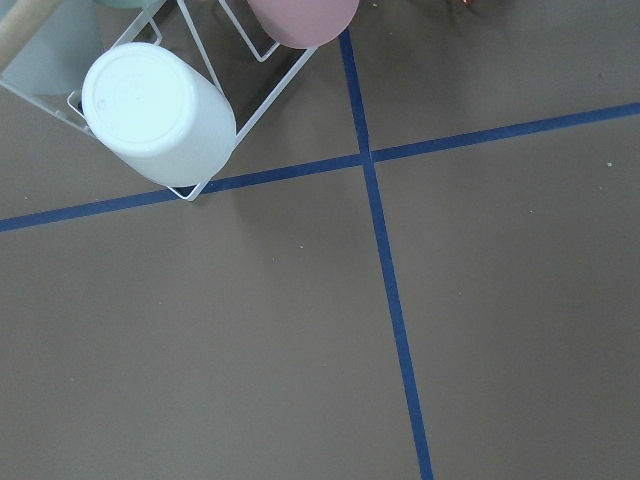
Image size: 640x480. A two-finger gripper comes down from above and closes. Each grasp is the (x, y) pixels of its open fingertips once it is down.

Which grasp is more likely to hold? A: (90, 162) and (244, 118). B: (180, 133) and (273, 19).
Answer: A

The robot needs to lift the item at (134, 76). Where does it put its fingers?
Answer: [[116, 174], [208, 60]]

